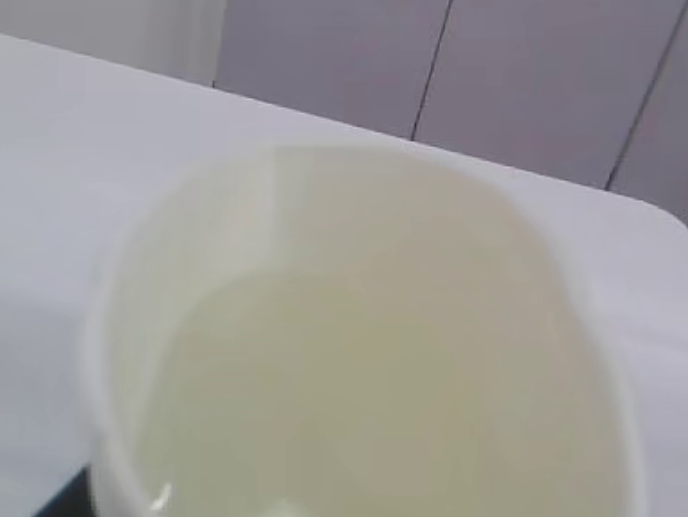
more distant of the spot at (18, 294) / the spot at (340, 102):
spot at (340, 102)
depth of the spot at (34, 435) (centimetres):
25.9
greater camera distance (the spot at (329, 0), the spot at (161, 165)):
spot at (329, 0)
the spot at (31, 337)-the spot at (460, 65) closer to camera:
spot at (31, 337)
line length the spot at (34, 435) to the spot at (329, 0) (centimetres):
143.1
